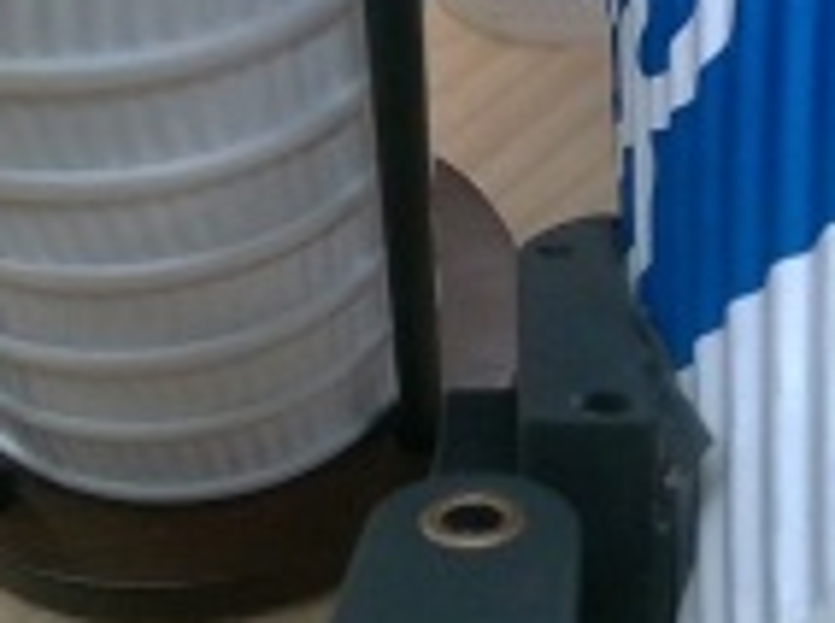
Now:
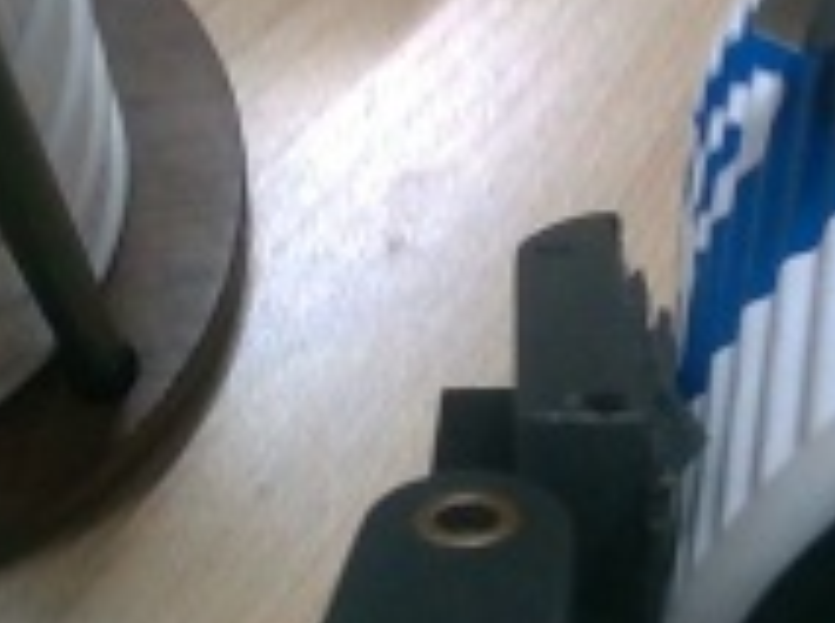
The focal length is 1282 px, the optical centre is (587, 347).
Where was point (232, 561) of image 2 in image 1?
hidden
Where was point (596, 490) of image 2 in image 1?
on the gripper
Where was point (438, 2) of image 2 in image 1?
hidden
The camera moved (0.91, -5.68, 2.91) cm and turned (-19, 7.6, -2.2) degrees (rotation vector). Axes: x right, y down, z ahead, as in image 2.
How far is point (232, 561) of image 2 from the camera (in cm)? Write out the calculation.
Same point in image 1: hidden, so can't triangulate
Depth ≈ 16.5 cm
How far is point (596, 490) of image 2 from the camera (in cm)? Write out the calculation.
Same point in image 1: it moves with the camera, so can't triangulate
Depth ≈ 8.3 cm
